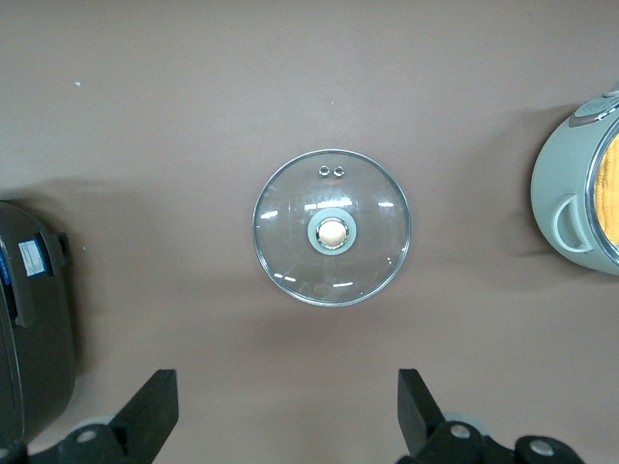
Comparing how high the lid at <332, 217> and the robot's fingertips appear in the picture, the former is higher.
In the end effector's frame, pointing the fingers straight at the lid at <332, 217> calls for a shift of 3.8 centimeters right and 5.5 centimeters up.
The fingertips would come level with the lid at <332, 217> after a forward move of 38.9 centimeters.
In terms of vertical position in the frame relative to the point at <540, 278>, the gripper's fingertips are further down.
